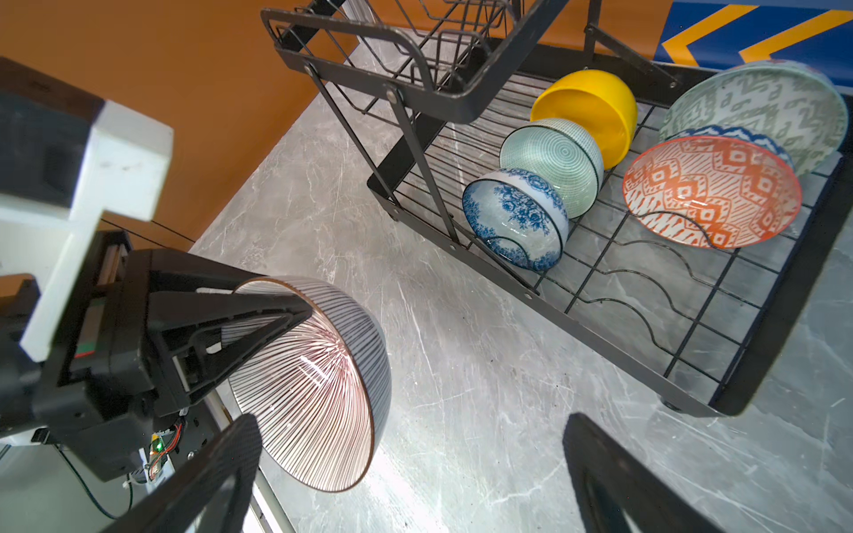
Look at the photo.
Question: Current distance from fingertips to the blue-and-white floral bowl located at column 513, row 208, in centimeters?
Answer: Around 30 centimeters, I'd say.

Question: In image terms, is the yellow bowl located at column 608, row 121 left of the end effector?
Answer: No.

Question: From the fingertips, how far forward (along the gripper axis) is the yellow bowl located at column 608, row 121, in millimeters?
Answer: Around 287 millimeters to go.

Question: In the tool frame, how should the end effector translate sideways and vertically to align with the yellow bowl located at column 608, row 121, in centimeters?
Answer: Shift 21 centimeters to the right and 7 centimeters up.

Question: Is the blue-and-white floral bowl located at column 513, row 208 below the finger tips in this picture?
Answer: No.

